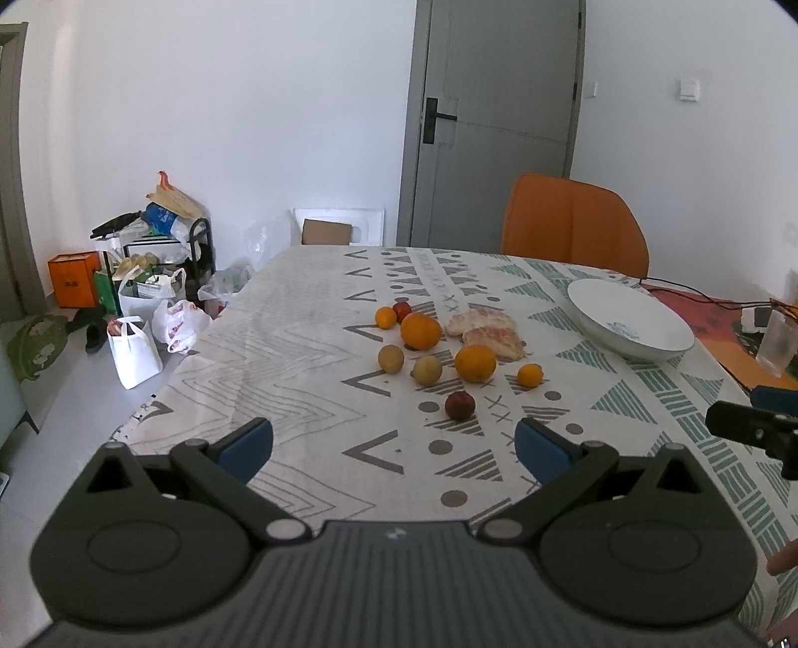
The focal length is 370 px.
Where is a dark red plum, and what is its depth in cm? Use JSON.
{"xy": [459, 405], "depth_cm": 30.1}
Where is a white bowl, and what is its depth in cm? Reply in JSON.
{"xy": [629, 319], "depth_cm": 48.4}
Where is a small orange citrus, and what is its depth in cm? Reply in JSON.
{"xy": [529, 376], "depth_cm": 34.3}
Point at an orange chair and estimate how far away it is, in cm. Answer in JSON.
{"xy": [573, 224], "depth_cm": 92.4}
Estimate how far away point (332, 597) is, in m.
0.04
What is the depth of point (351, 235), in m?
1.82
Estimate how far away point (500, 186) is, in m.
1.74
